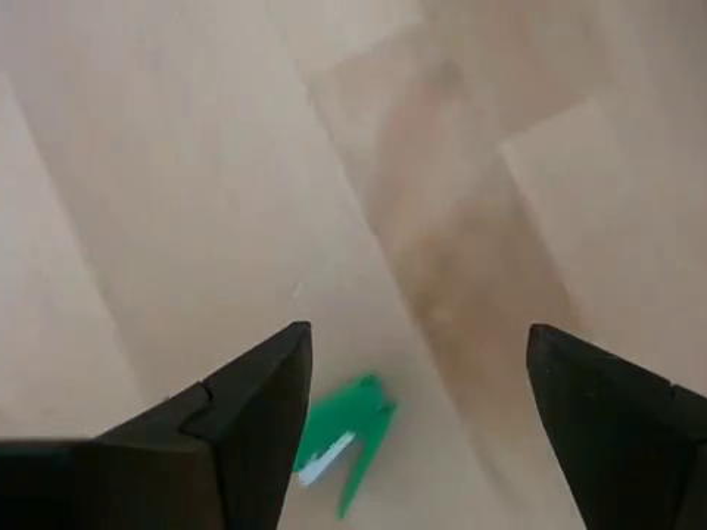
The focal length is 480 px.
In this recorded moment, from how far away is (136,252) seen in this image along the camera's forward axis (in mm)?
165

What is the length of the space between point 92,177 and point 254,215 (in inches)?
2.32

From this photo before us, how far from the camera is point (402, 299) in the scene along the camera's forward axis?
0.15 metres

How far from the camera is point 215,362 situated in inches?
6.32

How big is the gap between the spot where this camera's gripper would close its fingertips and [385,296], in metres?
0.05

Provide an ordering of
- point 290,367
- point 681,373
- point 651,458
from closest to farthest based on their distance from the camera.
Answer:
point 651,458
point 290,367
point 681,373

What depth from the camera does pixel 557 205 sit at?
15.0cm

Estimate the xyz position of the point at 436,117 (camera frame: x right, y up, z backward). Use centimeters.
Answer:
(2.8, 4.9, -15.6)

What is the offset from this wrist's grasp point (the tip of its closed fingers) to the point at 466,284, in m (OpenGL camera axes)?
(0.020, 0.012, -0.044)

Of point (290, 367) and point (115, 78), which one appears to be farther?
point (115, 78)

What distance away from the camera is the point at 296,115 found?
161 millimetres

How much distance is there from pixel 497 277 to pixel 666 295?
0.05 m

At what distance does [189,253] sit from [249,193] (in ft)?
0.09

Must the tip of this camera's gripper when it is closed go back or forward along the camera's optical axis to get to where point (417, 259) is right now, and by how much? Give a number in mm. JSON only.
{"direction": "forward", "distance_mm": 46}

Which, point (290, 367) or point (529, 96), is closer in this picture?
point (290, 367)

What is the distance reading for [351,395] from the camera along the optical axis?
153 millimetres

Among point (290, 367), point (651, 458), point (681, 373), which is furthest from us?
point (681, 373)

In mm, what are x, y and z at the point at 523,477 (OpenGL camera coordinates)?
(54, -67, -148)

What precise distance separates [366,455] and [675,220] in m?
0.12

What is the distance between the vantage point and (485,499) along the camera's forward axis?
0.15 metres

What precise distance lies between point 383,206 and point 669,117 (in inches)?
3.81

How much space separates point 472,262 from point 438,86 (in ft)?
0.20

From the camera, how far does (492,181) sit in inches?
6.03

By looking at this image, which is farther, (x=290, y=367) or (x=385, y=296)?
(x=385, y=296)

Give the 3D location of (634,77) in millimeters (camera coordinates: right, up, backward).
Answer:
(91, 61, -149)

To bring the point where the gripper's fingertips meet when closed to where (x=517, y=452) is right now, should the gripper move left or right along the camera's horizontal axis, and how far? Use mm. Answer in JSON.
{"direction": "right", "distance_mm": 36}

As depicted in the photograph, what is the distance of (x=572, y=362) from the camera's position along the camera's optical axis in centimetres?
8.4
